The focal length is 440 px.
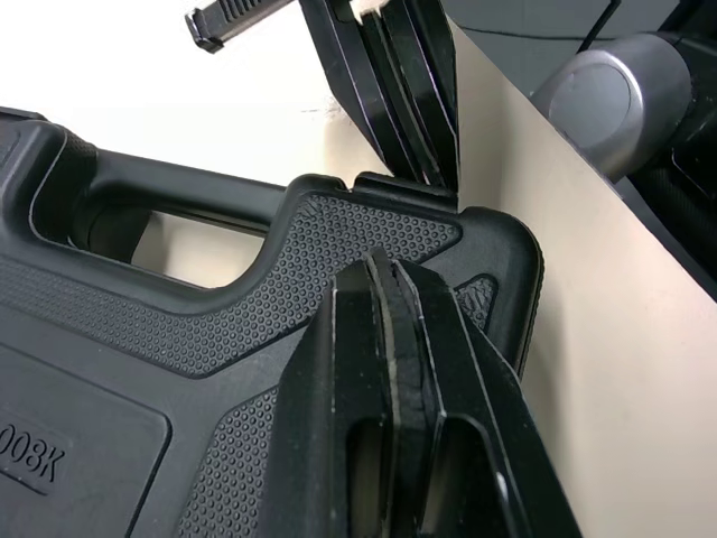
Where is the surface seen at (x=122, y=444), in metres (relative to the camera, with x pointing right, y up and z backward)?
(-0.054, -0.040, -0.099)

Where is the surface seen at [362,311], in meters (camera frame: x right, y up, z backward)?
(0.001, -0.007, -0.069)

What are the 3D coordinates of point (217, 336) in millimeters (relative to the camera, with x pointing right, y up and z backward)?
(-34, -17, -105)

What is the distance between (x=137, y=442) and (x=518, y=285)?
9.3cm

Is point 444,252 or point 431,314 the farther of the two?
point 444,252

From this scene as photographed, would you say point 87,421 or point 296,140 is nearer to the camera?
point 87,421

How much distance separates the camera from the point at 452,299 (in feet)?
0.251

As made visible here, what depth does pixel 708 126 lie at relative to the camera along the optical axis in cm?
27.8

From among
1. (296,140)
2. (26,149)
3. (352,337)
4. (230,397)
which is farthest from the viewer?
(296,140)

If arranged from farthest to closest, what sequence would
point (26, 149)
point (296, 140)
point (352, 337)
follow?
1. point (296, 140)
2. point (26, 149)
3. point (352, 337)

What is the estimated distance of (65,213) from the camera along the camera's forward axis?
14.4 centimetres

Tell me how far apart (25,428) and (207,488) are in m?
0.053

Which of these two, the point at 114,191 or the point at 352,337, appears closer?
the point at 352,337

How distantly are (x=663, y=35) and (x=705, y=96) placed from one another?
0.197ft

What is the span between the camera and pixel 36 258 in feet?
0.416

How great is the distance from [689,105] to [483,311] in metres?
0.284

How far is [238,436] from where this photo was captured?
97 millimetres

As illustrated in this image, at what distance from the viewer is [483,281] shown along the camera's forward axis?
0.328 feet

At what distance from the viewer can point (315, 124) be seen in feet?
0.650

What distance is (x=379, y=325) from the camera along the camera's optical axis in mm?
67

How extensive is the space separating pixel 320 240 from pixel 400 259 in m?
0.026

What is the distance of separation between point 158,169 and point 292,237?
0.064 meters

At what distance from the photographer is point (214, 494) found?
9.2 centimetres
